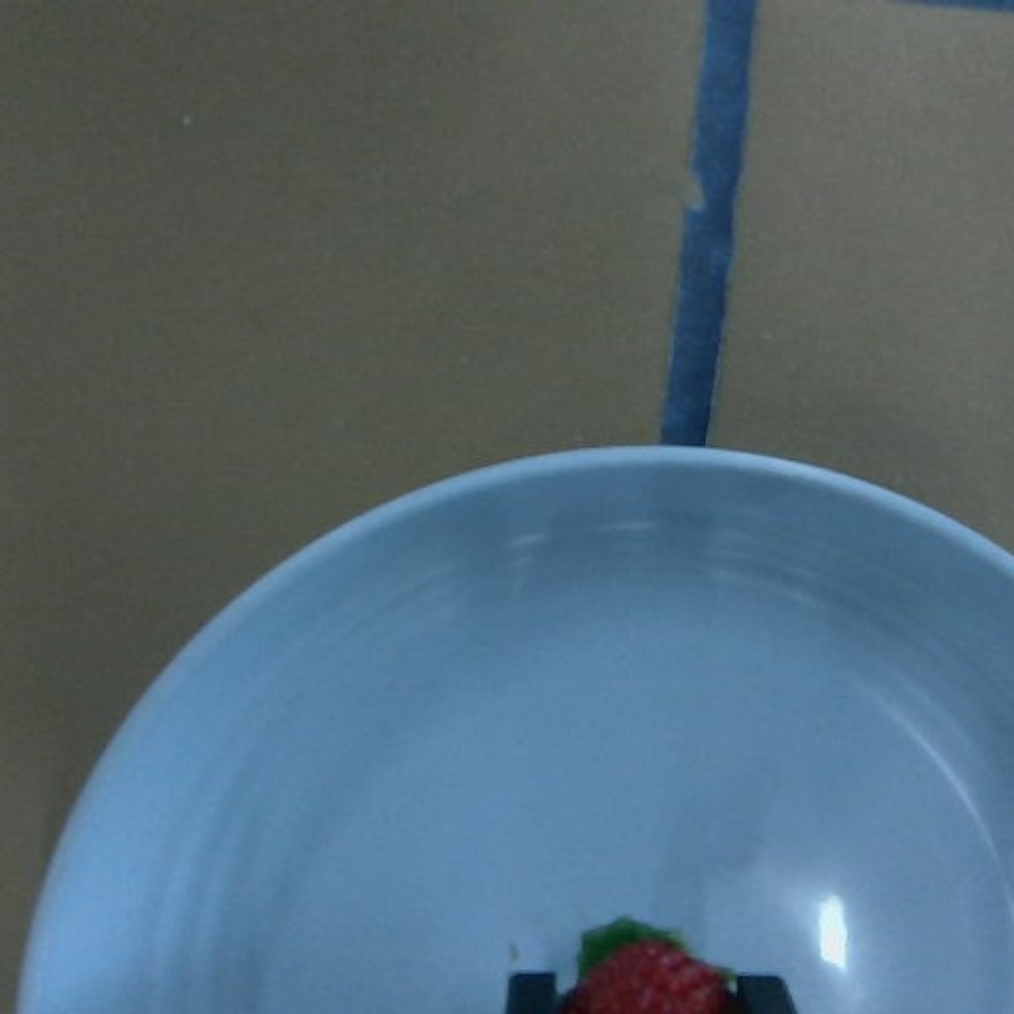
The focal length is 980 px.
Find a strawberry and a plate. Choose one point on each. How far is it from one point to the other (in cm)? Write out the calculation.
Strawberry: at (649, 977), depth ≈ 14.3 cm
Plate: at (742, 702), depth ≈ 17.4 cm
Gap in the image plane ≈ 3.9 cm
Depth gap = 17.4 − 14.3 = 3.1 cm
Straight-line distance = √(gap in the image plane² + depth gap²) = √(3.9² + 3.1²) = 5.0 cm
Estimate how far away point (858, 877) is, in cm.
17.5
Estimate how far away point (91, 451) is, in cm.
17.7
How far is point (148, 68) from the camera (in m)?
0.177
